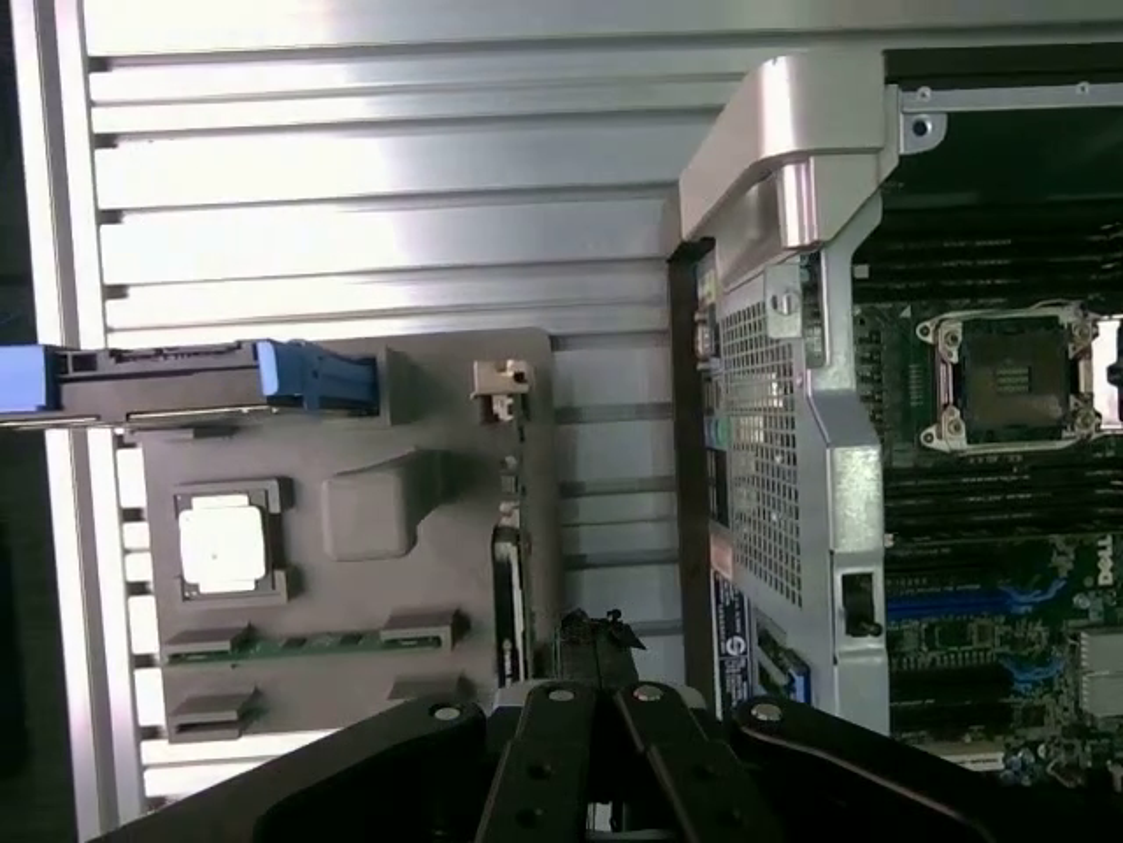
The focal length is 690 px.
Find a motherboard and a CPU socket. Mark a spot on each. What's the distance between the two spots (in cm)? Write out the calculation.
Motherboard: at (988, 308), depth ~ 36.0 cm
CPU socket: at (1011, 367), depth ~ 36.1 cm
Gap across the image ~ 3.4 cm
Depth gap = 36.1 - 36.0 = 0.1 cm
Total distance = sqrt(gap across the image**2 + depth gap**2) = sqrt(3.4**2 + 0.1**2) = 3.4 cm
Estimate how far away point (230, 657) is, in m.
0.342
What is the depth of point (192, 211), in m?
0.368
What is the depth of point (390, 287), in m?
0.372
